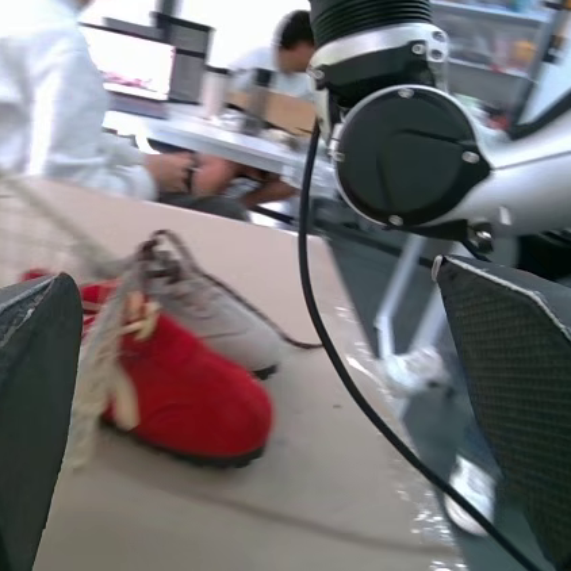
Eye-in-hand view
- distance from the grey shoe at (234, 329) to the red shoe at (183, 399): 8.1 centimeters
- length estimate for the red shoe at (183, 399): 9.3 centimeters
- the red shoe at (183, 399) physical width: 6.3 centimeters
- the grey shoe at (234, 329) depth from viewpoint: 36.0 centimeters
